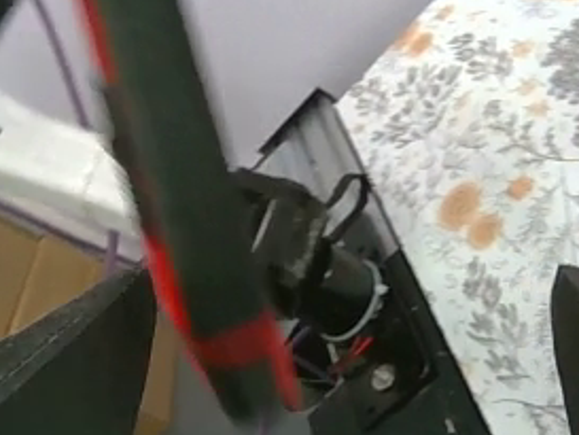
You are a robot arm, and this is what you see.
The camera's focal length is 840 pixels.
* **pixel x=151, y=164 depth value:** 0.149 m
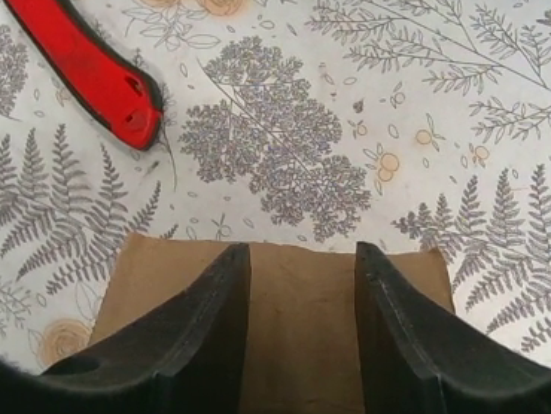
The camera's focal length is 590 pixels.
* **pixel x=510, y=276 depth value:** 0.326 m
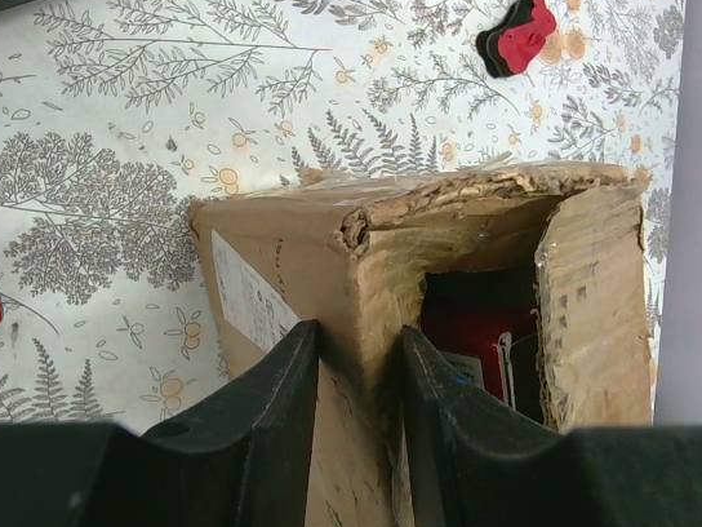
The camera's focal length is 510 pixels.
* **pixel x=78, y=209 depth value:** 0.273 m
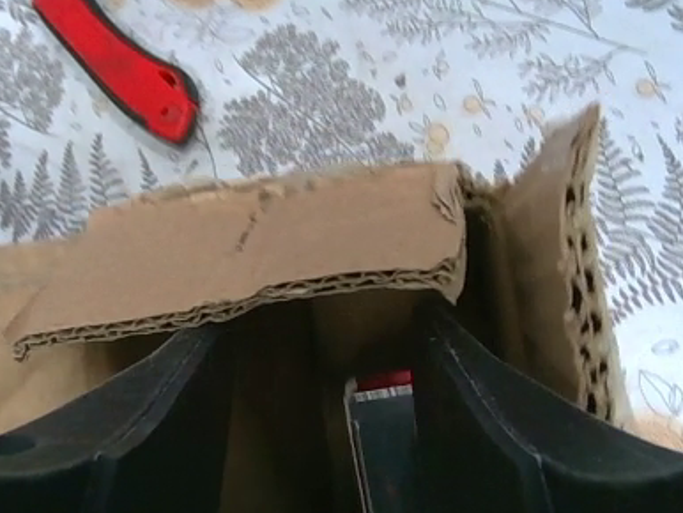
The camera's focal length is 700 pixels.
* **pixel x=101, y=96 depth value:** 0.415 m
